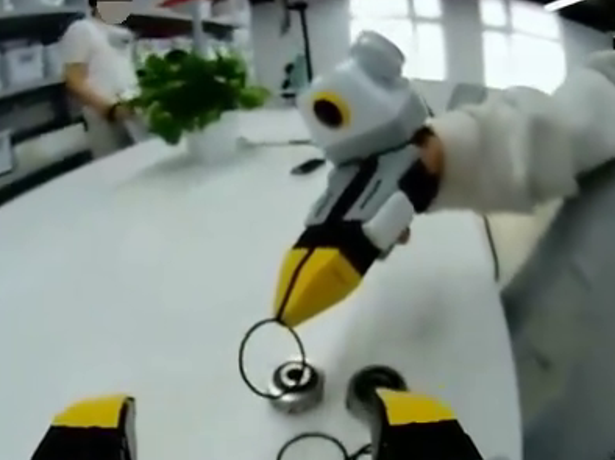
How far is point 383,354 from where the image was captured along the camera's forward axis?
0.252 meters

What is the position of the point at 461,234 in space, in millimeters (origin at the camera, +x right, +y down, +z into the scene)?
(217, 4, 431)

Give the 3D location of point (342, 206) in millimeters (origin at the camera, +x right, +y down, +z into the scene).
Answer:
(23, -15, 216)

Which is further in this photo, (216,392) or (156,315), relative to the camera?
(156,315)

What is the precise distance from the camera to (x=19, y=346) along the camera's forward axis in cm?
22.8

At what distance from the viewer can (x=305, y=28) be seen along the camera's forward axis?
1.957m

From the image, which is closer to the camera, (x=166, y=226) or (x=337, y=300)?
(x=337, y=300)

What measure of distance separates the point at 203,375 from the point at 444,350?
0.198 metres

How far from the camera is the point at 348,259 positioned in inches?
7.15

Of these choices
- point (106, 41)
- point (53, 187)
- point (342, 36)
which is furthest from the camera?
point (342, 36)

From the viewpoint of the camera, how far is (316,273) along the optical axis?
0.583 feet

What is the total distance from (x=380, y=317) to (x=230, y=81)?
64.5 cm

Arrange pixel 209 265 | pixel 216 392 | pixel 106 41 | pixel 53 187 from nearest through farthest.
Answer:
pixel 216 392, pixel 209 265, pixel 53 187, pixel 106 41

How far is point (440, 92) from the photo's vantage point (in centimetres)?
398.8

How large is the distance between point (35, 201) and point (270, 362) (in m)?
0.825

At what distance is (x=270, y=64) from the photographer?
4.099 meters

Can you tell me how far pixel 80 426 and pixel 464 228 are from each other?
19.07 inches

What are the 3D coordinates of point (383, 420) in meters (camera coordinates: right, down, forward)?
(0.025, 0.057, 0.088)

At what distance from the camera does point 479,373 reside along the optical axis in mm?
225

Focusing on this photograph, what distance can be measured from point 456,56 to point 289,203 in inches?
180.60

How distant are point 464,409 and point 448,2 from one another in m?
5.125

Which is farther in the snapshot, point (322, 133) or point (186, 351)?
point (186, 351)

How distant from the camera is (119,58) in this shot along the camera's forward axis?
1.190 meters
